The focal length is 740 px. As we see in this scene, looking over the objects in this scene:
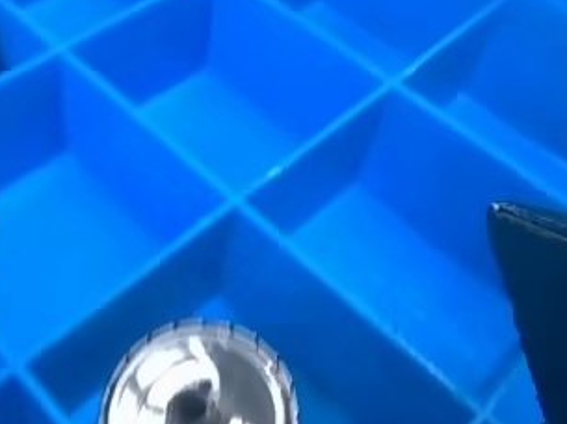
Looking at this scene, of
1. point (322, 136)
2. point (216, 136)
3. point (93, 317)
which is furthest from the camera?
point (216, 136)

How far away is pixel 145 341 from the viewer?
0.467ft

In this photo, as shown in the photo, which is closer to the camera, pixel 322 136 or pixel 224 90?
pixel 322 136

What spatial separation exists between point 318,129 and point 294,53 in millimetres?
22

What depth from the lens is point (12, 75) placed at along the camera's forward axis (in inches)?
6.16

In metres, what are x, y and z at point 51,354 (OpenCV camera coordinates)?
(-0.042, 0.026, 0.128)

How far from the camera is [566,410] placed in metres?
0.091

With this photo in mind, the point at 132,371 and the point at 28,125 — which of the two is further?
the point at 28,125

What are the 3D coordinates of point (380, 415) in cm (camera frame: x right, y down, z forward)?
(1.9, 4.1, 15.2)

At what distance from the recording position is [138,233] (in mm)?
178

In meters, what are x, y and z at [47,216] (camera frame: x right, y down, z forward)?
(-0.059, 0.001, 0.175)

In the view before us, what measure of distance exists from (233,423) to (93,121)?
7.9 cm

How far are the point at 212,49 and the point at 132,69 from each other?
0.095ft

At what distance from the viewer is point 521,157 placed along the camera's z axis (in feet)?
0.692

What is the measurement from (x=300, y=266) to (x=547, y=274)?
0.200 ft

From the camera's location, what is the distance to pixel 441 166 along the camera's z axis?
180mm

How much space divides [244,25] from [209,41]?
0.015 m

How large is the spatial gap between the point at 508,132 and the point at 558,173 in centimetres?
1.7

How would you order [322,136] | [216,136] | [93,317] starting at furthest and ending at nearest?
[216,136] → [322,136] → [93,317]

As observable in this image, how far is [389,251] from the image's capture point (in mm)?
188

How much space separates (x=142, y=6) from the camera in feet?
0.579

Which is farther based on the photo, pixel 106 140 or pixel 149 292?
pixel 106 140

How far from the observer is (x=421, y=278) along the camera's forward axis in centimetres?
18.6
